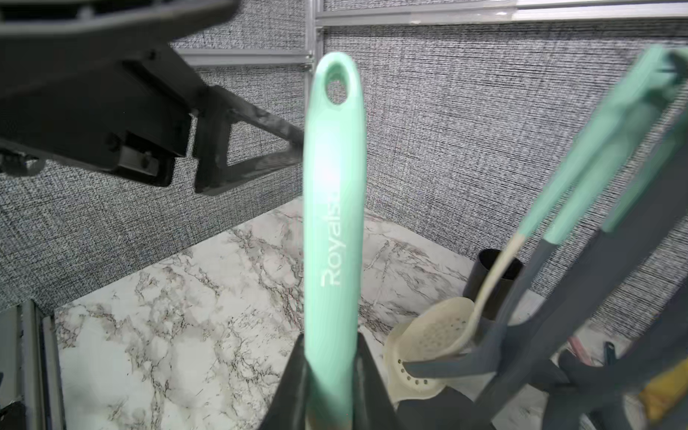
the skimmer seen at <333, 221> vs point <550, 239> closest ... The skimmer seen at <333, 221>.
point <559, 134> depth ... 47.5 centimetres.
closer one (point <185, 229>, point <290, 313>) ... Point <290, 313>.
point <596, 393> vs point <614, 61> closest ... Point <596, 393>.
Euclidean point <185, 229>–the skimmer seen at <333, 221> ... 73.2 centimetres.
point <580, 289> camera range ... 17.5 centimetres.
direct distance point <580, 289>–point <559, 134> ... 42.6 centimetres.
